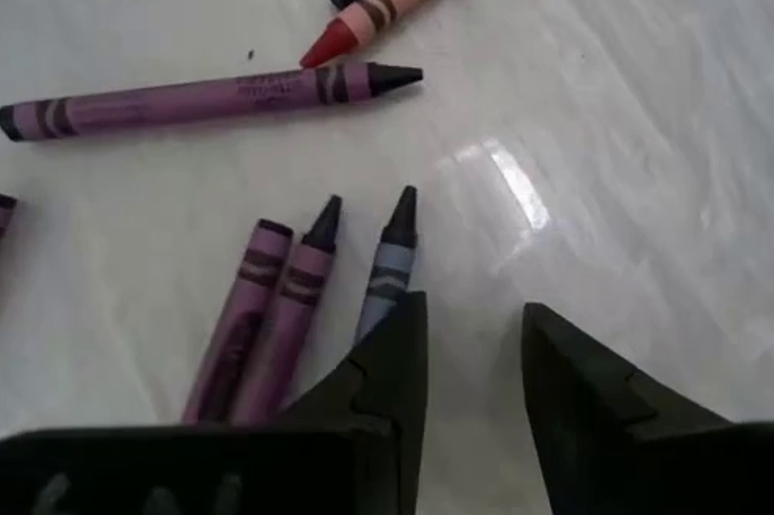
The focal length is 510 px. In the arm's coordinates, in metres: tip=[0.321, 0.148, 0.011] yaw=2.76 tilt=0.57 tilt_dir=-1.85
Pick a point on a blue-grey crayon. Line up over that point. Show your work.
Blue-grey crayon: pixel (383, 275)
Where the gripper would land: (478, 325)
Offset right in the image: about -0.019 m
Offset up in the image: about 0.010 m
Image right, in the arm's axes = (cos(yaw), sin(yaw)) = (cos(2.76), sin(2.76)) = (-0.928, 0.372)
Image up, in the arm's axes = (-sin(yaw), cos(yaw)) = (-0.372, -0.928)
Move = offset right * image right + offset up * image up = -0.019 * (-0.928, 0.372) + 0.010 * (-0.372, -0.928) = (0.014, -0.016) m
Target = tip + move = (0.321, 0.148) + (0.014, -0.016) = (0.335, 0.132) m
Distance to move = sqrt(0.014^2 + (-0.016)^2) = 0.021 m
Lined up before the move (within 0.02 m)? 0.021 >= 0.02, so no
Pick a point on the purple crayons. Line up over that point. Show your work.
Purple crayons: pixel (275, 308)
Where the gripper would land: (478, 325)
Offset right in the image: about -0.041 m
Offset up in the image: about 0.003 m
Image right, in the arm's axes = (cos(yaw), sin(yaw)) = (cos(2.76), sin(2.76)) = (-0.928, 0.372)
Image up, in the arm's axes = (-sin(yaw), cos(yaw)) = (-0.372, -0.928)
Move = offset right * image right + offset up * image up = -0.041 * (-0.928, 0.372) + 0.003 * (-0.372, -0.928) = (0.037, -0.018) m
Target = tip + move = (0.321, 0.148) + (0.037, -0.018) = (0.358, 0.130) m
Distance to move = sqrt(0.037^2 + (-0.018)^2) = 0.041 m
Lined up before the move (within 0.02 m)? 0.041 >= 0.02, so no
